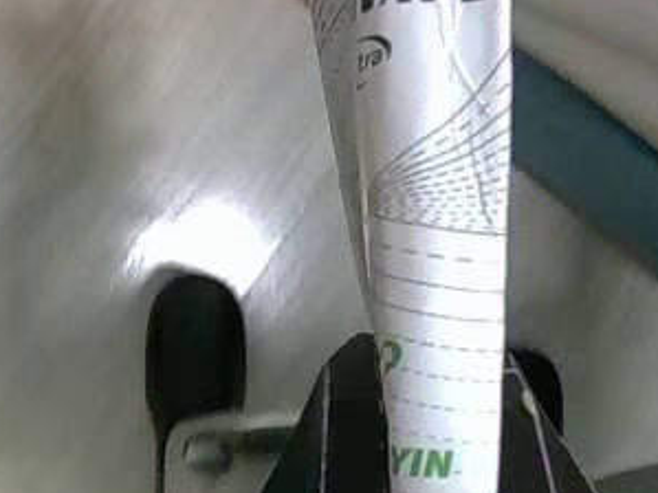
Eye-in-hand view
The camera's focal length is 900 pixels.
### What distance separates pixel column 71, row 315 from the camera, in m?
0.604 m

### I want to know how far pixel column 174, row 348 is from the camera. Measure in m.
0.561 m

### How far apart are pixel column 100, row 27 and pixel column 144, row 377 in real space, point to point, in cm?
23.9 cm

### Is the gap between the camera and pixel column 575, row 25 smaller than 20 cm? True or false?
False

